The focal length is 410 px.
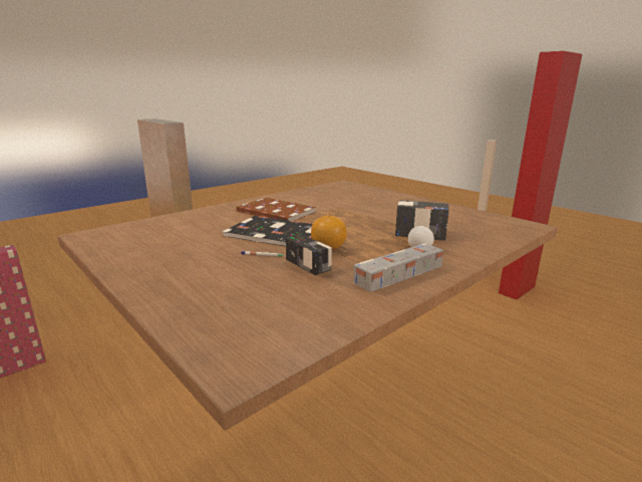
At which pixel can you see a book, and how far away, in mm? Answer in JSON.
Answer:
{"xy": [268, 230], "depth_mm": 1033}

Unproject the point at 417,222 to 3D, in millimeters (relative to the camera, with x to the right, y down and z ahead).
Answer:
(235, -45, 1006)

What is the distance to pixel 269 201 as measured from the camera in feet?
4.225

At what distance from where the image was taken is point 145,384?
1.913 m

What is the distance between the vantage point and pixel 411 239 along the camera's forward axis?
3.018 feet

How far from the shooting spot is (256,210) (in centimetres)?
119.2

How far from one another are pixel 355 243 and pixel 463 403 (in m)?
1.211

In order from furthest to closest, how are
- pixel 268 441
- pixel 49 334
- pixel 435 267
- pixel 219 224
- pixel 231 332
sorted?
pixel 49 334 → pixel 268 441 → pixel 219 224 → pixel 435 267 → pixel 231 332

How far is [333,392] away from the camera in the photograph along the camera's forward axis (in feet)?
6.132

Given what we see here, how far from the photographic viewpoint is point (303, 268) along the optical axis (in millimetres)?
841

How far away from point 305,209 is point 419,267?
0.480 metres

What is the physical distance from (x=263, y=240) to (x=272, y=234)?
0.105ft

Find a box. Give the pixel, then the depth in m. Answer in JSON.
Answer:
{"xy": [308, 254], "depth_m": 0.816}

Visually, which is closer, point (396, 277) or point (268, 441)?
point (396, 277)

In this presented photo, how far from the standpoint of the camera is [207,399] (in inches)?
19.61

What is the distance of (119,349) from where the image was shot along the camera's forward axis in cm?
216.1

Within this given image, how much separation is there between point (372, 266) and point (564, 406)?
155.9cm

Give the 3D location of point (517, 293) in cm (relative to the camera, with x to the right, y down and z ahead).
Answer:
(126.9, 34.1, 267.9)

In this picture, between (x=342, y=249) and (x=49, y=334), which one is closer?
(x=342, y=249)
